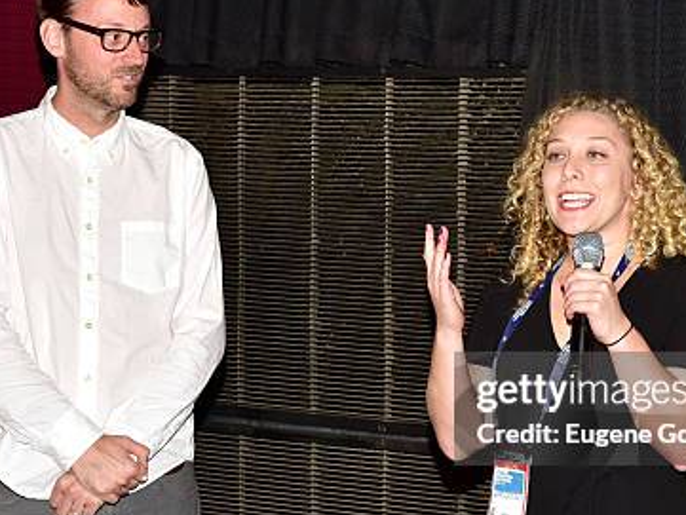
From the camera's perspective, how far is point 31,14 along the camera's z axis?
4.89 meters

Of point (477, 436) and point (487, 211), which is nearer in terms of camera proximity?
point (477, 436)

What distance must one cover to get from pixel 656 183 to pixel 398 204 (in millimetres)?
1486

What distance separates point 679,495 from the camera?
3003mm

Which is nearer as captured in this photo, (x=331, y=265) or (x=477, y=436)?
(x=477, y=436)

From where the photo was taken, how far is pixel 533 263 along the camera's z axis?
326 cm

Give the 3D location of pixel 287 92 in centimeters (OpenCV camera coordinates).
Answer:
(-17, -50, 467)

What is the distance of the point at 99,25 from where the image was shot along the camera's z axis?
3.64m

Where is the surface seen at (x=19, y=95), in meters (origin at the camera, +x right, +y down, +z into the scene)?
(-1.02, -0.51, 4.87)

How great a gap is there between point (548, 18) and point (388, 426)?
129 cm

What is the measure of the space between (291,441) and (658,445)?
200 cm

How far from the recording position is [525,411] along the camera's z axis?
309 cm

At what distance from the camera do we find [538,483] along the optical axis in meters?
3.00

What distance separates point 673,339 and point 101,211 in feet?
4.75

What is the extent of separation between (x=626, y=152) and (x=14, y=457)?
1.55 meters

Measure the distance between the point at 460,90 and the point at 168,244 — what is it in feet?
3.59

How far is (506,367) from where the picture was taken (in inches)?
123

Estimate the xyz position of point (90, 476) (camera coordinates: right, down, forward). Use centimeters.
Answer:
(-57, 49, 343)

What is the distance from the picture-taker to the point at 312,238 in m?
4.67

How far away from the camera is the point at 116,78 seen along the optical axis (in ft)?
11.9

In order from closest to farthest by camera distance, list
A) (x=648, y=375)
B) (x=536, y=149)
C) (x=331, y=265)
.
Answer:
(x=648, y=375)
(x=536, y=149)
(x=331, y=265)

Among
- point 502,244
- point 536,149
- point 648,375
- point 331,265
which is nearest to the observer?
point 648,375
